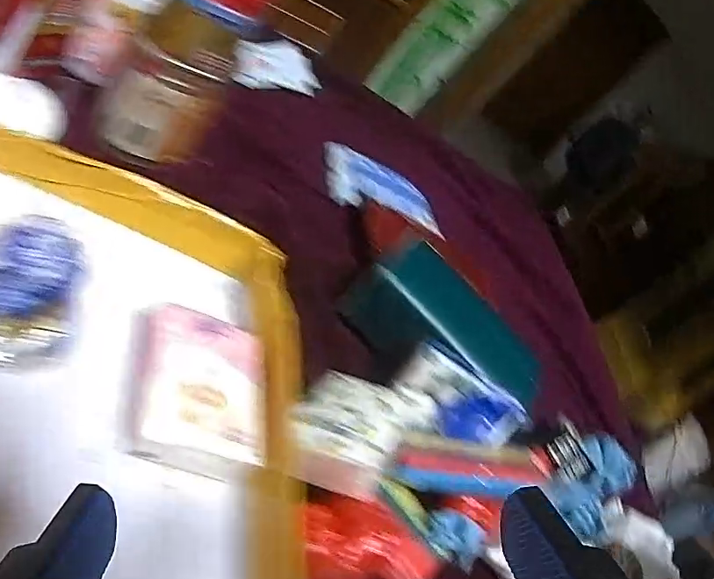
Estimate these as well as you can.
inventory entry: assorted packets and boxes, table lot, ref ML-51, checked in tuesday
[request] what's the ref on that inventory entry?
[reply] the ref is ML-51.
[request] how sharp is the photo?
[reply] pretty blurry, looks like motion blur
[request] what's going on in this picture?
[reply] a gripper is over a cluttered table with a dark purple cloth, where a pink box sits on a yellow-edged white board or tray and lots of other packets, boxes and jars are scattered around.
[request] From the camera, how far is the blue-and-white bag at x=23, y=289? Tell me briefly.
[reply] Looks like 7.9 inches.
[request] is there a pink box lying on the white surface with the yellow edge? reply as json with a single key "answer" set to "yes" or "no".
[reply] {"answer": "yes"}
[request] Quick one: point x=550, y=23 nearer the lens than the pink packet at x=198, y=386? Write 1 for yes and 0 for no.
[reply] 0
